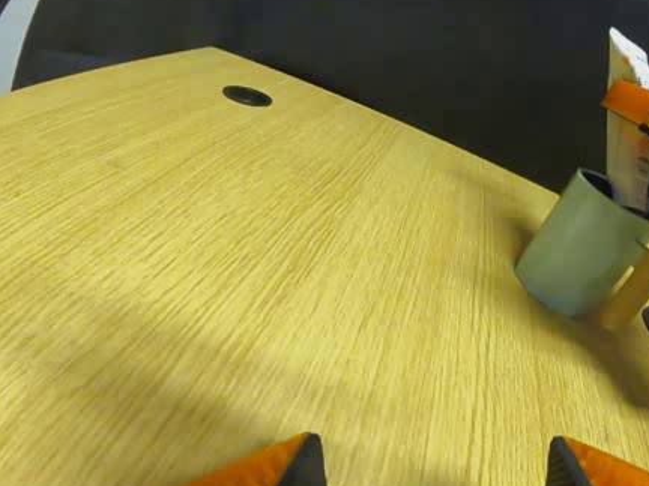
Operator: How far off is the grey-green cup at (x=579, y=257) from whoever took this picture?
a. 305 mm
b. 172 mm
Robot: a
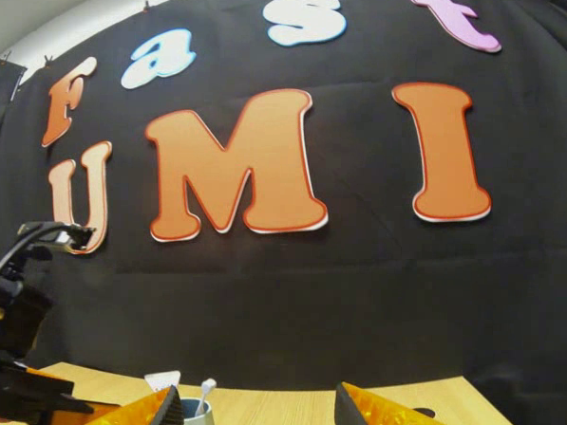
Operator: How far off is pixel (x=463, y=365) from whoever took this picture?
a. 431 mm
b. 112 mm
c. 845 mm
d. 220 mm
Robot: a
